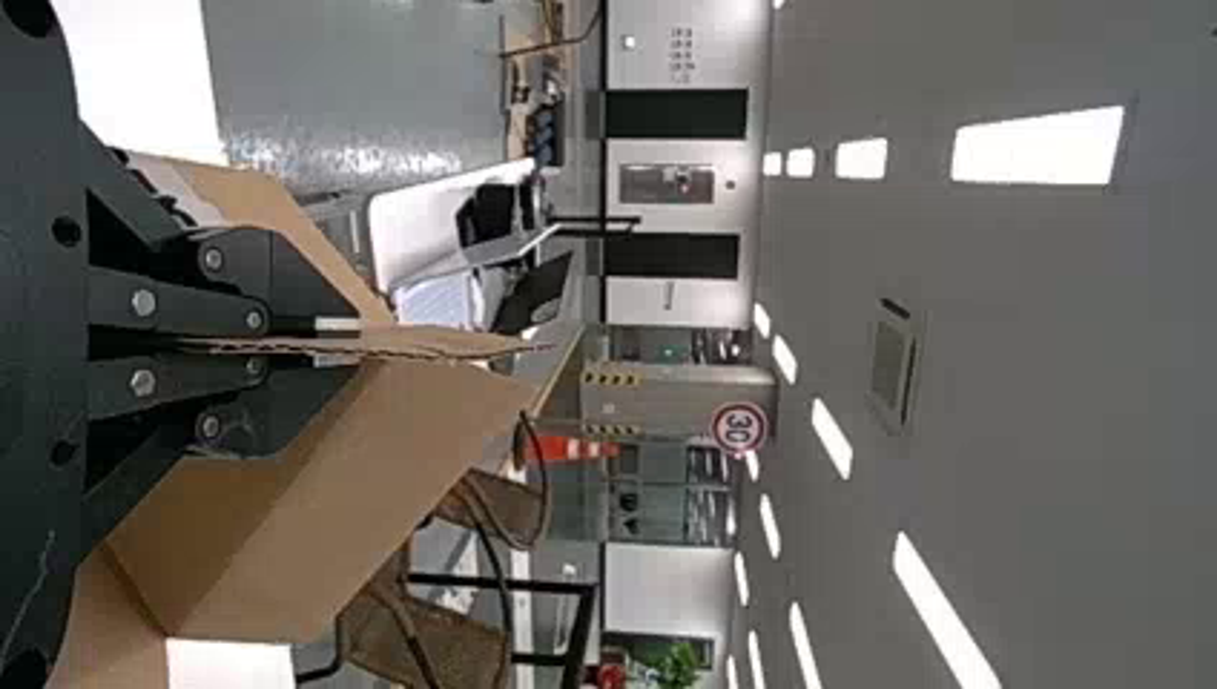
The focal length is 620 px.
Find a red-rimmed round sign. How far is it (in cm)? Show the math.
Pixel: (741, 423)
Edge pixels: (713, 427), (767, 427)
Span in the image = 767 − 713 = 54 px
True span ≈ 45.8 cm
Distance = focal length × true span ÷ span in the image = 620 × 45.8 ÷ 54 = 525.9 cm
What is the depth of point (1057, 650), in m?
2.381
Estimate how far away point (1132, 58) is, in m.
2.103
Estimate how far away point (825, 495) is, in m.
5.689
